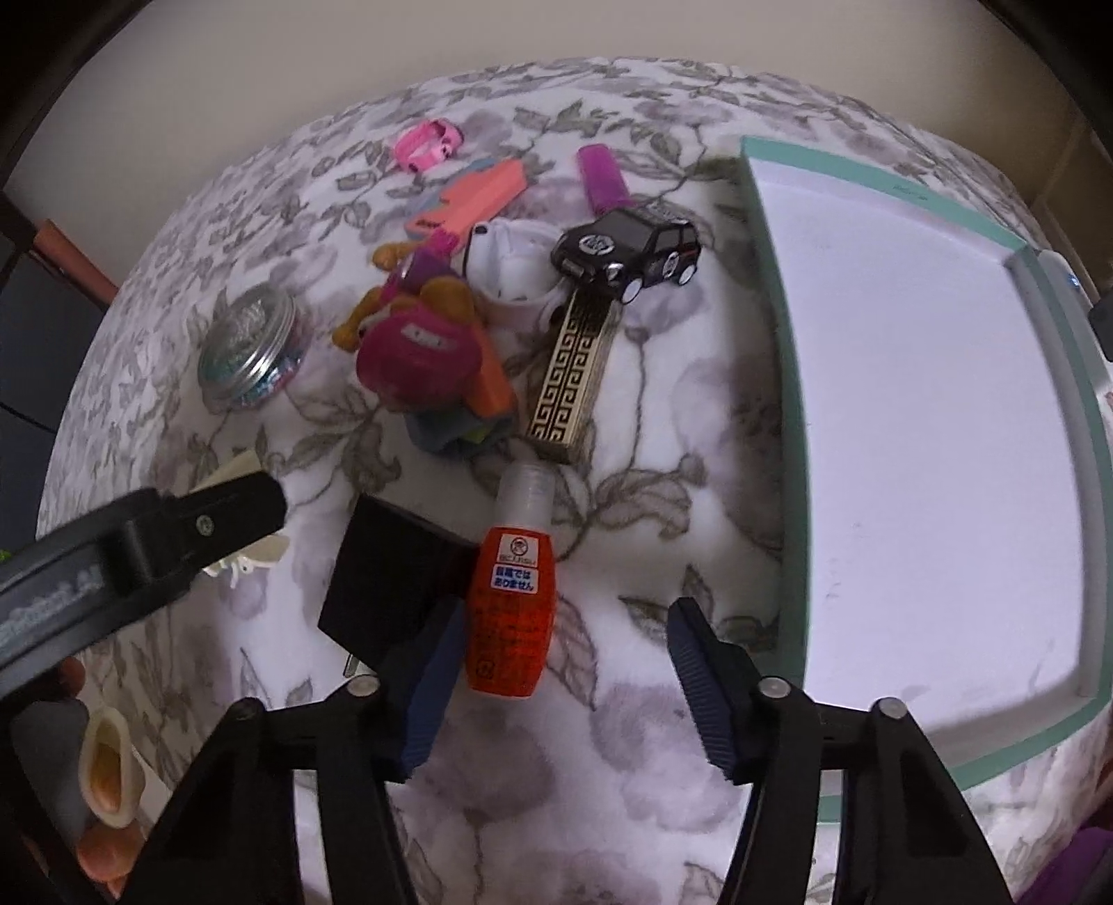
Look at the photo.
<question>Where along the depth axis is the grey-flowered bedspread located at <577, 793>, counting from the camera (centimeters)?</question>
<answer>Roughly 12.1 centimeters from the viewpoint.</answer>
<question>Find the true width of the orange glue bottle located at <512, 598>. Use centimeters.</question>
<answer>That'd be about 2.6 centimeters.</answer>
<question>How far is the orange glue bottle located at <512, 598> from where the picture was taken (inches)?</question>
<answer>Maybe 4.9 inches.</answer>
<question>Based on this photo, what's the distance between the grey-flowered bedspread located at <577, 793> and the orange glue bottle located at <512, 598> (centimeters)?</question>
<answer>Around 7.5 centimeters, point to point.</answer>
